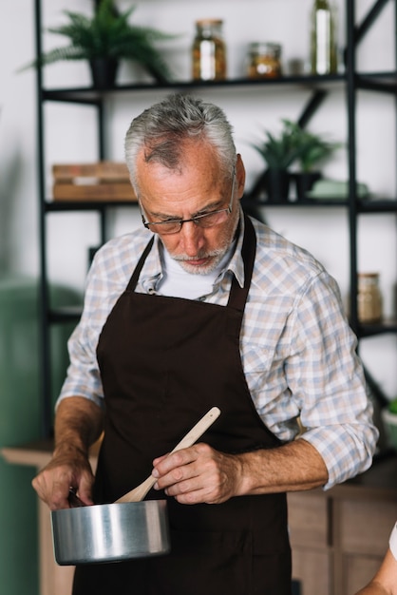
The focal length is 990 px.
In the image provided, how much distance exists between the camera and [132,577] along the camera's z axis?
2049 mm

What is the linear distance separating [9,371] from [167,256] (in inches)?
60.0

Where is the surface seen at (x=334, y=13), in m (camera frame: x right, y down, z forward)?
(0.46, -0.95, 3.33)

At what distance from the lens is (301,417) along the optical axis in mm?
2020

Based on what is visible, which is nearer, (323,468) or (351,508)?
(323,468)

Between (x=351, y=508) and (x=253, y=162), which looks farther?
(x=253, y=162)

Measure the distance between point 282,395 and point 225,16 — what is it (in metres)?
2.02

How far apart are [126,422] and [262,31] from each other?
1986 mm

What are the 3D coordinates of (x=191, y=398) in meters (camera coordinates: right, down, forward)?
(-0.01, 0.21, 2.03)

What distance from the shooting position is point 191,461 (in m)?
1.82

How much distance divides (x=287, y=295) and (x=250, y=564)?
21.9 inches

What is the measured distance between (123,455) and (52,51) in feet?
5.98

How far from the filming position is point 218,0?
12.0 feet

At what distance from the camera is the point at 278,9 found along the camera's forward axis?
3.58 m

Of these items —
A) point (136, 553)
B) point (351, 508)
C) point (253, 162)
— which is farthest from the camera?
point (253, 162)

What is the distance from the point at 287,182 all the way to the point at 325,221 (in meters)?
0.28

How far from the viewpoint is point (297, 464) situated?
1.92 metres

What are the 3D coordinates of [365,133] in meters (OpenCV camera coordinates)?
(0.58, -0.57, 3.48)

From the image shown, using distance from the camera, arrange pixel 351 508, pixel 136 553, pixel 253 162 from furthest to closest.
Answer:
pixel 253 162, pixel 351 508, pixel 136 553

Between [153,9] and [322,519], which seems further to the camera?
[153,9]

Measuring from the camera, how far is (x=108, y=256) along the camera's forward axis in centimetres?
223

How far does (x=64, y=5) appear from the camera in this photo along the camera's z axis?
3793 millimetres

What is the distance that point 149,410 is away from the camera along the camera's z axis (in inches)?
81.6
